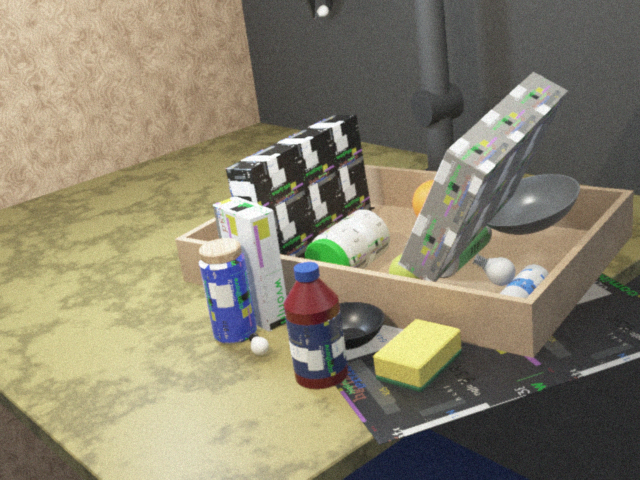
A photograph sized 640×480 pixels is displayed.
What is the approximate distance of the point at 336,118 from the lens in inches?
57.93

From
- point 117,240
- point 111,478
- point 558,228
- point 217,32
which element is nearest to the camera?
point 111,478

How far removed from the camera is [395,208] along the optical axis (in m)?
1.57

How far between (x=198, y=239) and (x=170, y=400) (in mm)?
384

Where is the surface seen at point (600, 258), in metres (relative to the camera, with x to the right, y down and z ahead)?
(0.403, 0.027, 1.229)

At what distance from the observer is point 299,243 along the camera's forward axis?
1369 millimetres

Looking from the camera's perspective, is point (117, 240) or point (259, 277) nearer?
point (259, 277)

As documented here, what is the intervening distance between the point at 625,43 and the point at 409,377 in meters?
0.74

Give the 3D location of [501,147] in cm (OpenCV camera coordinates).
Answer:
(22.7, -11.6, 107.3)

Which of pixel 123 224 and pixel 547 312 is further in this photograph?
pixel 123 224

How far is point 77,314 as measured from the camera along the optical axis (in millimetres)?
1337

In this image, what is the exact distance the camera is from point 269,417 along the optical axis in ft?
3.32

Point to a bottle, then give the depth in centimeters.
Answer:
(315, 330), 102.2 centimeters

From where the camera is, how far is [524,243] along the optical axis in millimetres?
1364

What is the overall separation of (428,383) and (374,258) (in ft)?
1.11

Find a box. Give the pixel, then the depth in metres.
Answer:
(306, 181), 1.371 metres

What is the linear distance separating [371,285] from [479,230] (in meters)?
0.20

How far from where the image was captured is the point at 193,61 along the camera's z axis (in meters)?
2.11

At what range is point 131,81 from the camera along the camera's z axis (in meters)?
2.01
